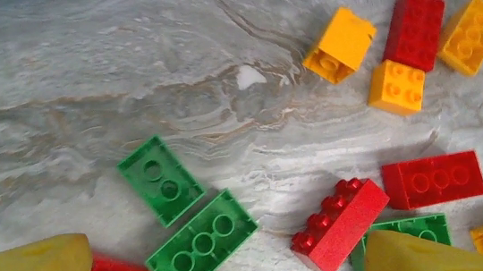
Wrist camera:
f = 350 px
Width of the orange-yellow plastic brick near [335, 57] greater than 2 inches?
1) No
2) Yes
1) No
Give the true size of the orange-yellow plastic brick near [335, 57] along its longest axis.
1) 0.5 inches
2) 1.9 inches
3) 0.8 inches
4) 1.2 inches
2) 1.9 inches
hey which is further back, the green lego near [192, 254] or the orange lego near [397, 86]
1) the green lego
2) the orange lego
2) the orange lego
